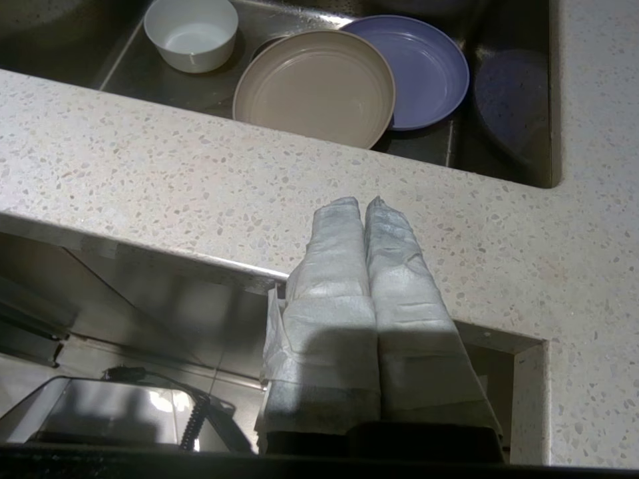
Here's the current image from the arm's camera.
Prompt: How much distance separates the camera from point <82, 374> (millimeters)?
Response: 933 mm.

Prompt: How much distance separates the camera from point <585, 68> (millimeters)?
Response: 307 mm.

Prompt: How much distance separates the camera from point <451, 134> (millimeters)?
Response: 521 mm.

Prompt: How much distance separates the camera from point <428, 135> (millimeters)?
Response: 525 mm.

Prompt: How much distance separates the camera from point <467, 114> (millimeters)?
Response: 497 mm.

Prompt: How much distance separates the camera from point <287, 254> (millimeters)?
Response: 237 mm.

